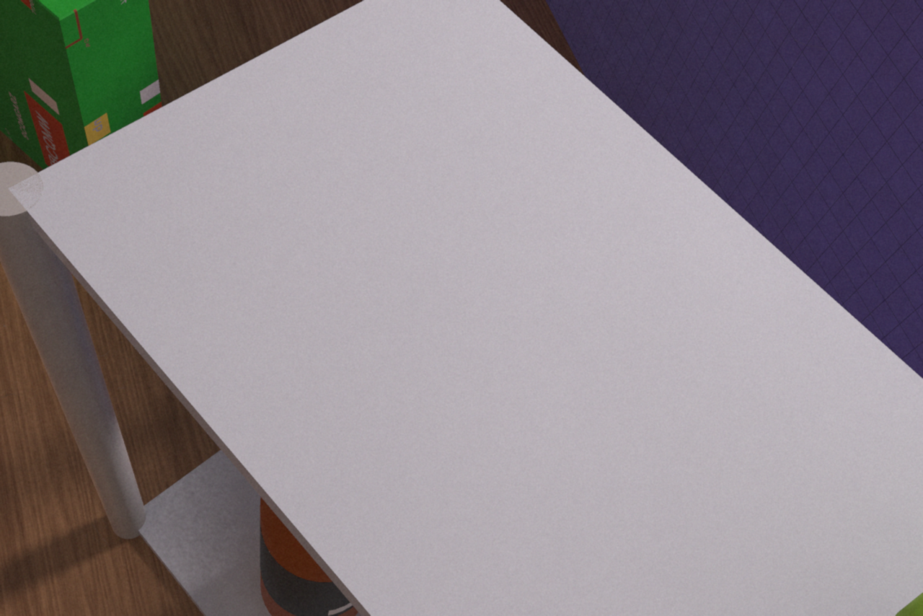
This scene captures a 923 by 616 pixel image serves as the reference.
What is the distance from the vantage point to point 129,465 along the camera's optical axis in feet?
1.623

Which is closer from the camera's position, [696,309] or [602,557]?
[602,557]

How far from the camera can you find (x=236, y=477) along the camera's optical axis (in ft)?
1.923

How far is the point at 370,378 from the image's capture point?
287mm

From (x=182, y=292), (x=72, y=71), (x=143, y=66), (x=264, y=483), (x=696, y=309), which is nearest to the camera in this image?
(x=264, y=483)

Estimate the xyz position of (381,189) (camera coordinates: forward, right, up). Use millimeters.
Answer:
(319, -25, 37)

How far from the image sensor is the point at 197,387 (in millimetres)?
276

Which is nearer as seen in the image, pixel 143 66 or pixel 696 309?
pixel 696 309

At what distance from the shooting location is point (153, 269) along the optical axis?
29.2 centimetres

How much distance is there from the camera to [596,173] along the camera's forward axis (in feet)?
1.106

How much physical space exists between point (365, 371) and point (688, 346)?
0.099 metres

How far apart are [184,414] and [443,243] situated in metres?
0.346

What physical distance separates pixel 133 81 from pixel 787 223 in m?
0.391

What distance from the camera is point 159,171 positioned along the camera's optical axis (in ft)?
1.011

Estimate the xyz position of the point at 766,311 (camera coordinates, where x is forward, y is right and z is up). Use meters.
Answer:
(0.322, 0.097, -0.001)

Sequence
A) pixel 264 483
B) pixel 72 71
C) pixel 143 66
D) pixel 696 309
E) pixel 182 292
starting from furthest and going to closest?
pixel 143 66 > pixel 72 71 > pixel 696 309 > pixel 182 292 > pixel 264 483

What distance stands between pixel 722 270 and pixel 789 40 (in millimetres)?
294

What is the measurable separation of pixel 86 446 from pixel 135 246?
0.609 ft

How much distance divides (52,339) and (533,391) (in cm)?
17.8

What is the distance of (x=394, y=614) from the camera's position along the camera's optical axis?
25.6 cm

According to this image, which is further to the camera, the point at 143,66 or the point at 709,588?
the point at 143,66

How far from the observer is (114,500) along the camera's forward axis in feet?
1.676

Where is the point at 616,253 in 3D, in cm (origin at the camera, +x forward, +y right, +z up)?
(32.3, 4.9, 1.7)
